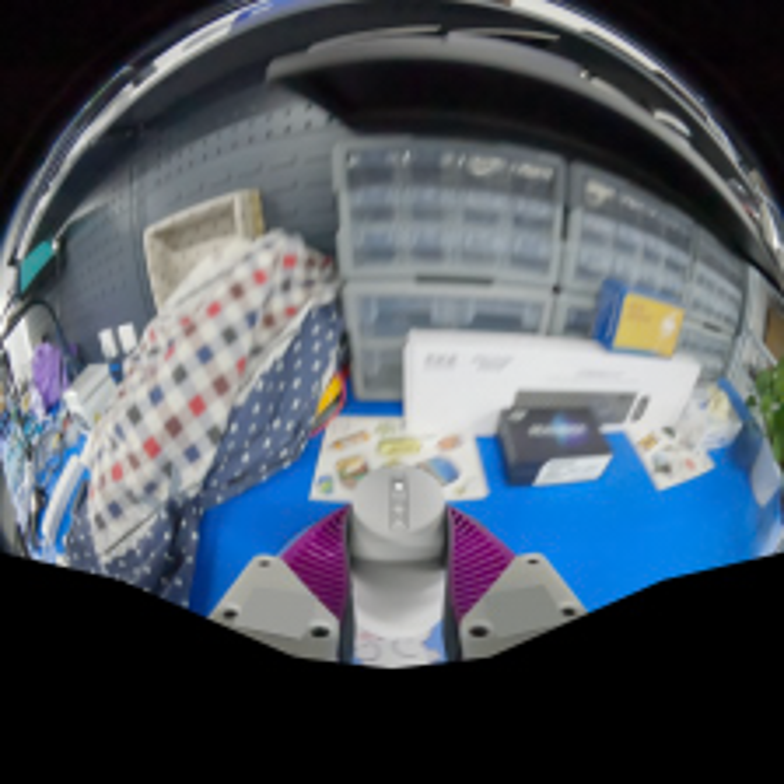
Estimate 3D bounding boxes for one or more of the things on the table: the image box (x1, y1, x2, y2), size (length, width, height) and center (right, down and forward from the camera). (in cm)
- black box: [497, 406, 612, 486], [15.0, 8.2, 5.3], [20.6, 7.6, 35.0] cm

